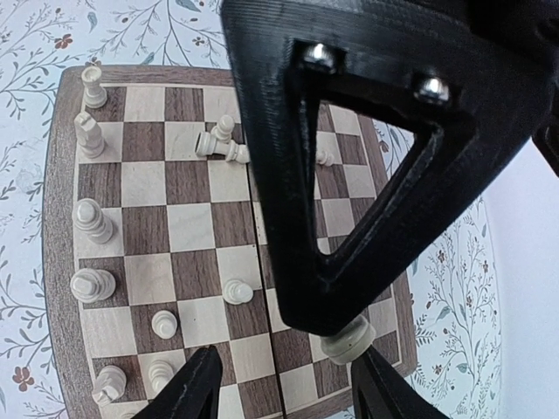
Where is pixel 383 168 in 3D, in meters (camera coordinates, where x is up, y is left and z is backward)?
(0.037, -0.099, -0.275)

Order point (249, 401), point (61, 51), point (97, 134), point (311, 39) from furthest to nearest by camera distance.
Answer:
point (61, 51), point (249, 401), point (97, 134), point (311, 39)

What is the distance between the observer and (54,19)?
19.1 centimetres

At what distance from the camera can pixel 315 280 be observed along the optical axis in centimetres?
6.8

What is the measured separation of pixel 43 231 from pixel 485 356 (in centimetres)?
52.9

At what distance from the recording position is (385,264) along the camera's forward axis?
0.062m

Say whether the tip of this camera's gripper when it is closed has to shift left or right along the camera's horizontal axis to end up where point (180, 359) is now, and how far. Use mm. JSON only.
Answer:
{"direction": "left", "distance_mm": 63}

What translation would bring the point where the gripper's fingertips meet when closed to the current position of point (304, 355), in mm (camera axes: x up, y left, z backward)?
(-54, -16, -102)

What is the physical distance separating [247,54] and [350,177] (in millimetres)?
216

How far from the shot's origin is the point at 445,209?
0.176 feet

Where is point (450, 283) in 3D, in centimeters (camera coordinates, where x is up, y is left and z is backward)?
(-9.4, -21.1, -32.1)

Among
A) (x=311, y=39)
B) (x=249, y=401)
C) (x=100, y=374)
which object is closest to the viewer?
(x=311, y=39)

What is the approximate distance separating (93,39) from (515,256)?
2.058ft

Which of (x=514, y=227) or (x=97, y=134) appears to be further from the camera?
(x=514, y=227)

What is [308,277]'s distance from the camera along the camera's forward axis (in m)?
0.068

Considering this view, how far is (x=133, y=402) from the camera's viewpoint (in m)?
0.140

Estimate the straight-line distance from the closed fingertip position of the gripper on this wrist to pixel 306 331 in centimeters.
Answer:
2.9

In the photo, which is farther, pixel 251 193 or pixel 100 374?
pixel 251 193

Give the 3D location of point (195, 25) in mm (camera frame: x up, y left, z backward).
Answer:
(185, 87, -256)

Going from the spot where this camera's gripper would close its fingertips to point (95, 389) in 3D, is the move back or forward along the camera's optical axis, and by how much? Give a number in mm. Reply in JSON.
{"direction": "forward", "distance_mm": 18}

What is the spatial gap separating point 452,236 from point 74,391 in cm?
41.5

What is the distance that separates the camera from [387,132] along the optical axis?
33.1 cm

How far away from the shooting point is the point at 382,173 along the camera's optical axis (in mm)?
273

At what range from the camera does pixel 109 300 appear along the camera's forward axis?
0.499 feet

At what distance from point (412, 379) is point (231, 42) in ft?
1.114

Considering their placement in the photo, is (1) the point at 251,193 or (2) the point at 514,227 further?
(2) the point at 514,227

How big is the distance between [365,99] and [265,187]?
28 mm
